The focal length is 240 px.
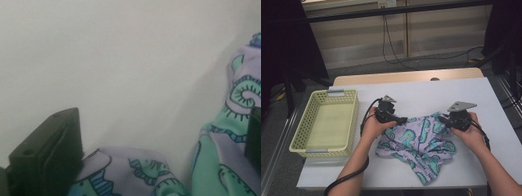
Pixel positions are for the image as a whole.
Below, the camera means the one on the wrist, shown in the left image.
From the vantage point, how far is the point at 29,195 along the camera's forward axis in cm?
6.8

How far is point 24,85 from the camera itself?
138 millimetres

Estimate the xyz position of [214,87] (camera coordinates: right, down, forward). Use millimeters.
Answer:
(55, -7, 152)

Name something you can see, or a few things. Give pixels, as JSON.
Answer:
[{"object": "cloth", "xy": [138, 193]}]

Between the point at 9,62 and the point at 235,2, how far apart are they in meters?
0.18

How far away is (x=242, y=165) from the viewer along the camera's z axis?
0.304 ft

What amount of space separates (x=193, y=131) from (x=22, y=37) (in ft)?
0.40

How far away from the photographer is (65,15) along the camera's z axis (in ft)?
0.55

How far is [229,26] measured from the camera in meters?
0.18

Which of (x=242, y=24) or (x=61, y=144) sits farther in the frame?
(x=242, y=24)

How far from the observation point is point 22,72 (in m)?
0.14

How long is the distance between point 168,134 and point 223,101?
0.04 meters

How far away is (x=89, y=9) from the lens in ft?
0.57

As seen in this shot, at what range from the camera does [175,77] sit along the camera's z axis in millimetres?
152

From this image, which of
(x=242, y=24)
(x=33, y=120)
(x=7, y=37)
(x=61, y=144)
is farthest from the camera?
(x=242, y=24)

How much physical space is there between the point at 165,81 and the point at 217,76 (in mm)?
37

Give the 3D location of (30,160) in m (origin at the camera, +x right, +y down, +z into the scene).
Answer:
(-0.028, 0.018, 0.066)

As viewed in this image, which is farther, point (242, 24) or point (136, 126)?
point (242, 24)
